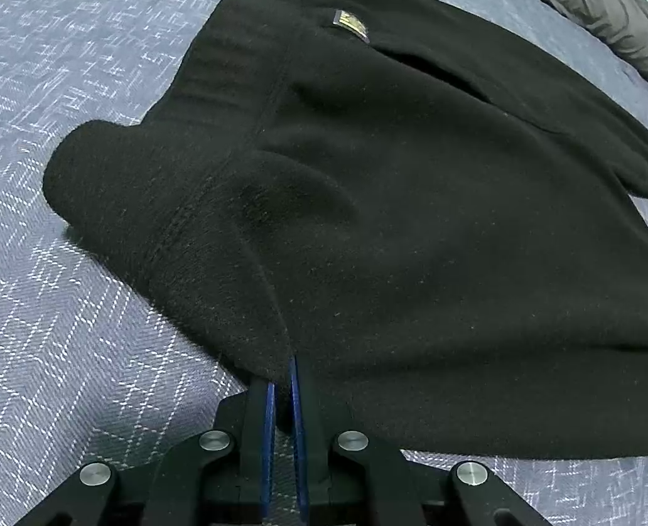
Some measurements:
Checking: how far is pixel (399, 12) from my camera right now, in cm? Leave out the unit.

27.5

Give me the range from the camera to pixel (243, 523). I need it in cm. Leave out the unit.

6.1

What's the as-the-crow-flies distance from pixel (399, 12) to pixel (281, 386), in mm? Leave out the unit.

308

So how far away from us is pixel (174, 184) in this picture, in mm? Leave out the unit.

114

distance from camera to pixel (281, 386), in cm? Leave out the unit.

11.3

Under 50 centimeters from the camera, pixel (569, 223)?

Yes.

